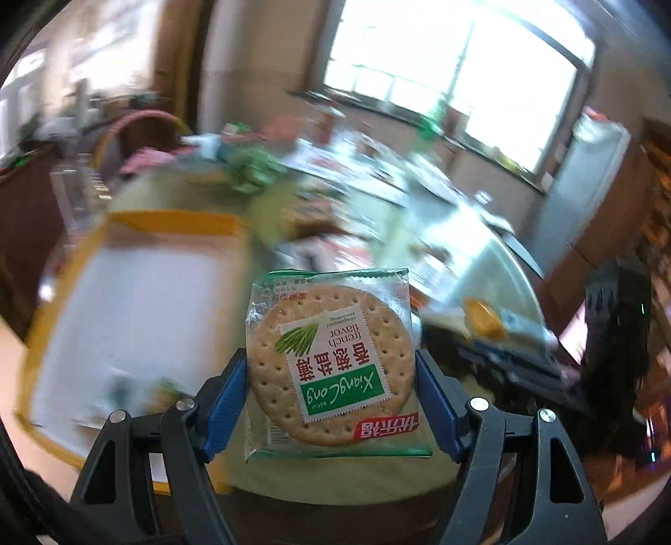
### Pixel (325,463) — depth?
207 mm

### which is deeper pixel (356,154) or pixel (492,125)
Pixel (492,125)

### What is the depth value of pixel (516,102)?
1087 mm

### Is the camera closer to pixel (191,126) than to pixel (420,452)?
No

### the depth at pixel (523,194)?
1367 mm

